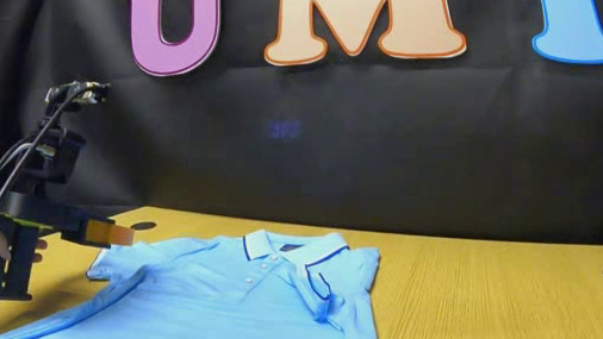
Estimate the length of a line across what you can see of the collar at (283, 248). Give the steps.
Physical size ≈ 15.5 cm
Opposite edges: (243, 247), (341, 250)
Apparent size = √((341 − 243)² + (250 − 247)²) = 98 px
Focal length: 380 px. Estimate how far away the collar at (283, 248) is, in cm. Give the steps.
Distance from the camera = focal length × physical size ÷ apparent size = 380 × 15.5 ÷ 98 = 60.1 cm
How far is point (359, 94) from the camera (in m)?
0.653
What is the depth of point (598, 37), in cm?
47.5
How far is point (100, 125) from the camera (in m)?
0.834
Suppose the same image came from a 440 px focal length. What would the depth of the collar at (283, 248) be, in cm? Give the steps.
Distance from the camera = focal length × physical size ÷ apparent size = 440 × 15.5 ÷ 98 = 69.6 cm
